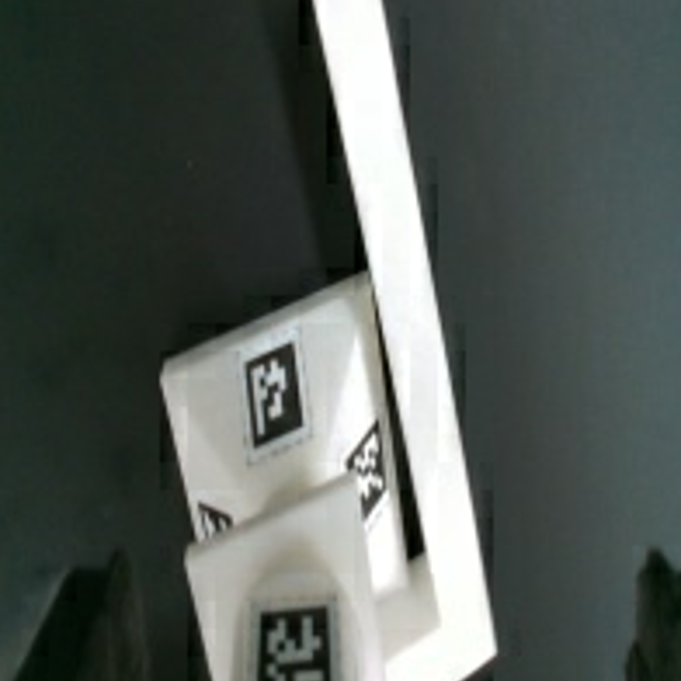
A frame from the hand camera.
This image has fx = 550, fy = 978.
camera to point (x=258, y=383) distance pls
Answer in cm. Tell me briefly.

Point (x=258, y=383) sits about 21.9 centimetres away.

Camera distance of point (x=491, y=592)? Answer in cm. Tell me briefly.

It's about 26.9 centimetres away.

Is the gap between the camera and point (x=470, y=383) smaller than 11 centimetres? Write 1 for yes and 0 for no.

0

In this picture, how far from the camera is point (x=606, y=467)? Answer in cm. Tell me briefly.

About 25.9 centimetres from the camera.

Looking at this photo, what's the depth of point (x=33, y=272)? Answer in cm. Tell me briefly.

Around 21.6 centimetres.

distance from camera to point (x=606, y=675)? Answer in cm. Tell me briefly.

It's roughly 28.8 centimetres from the lens.

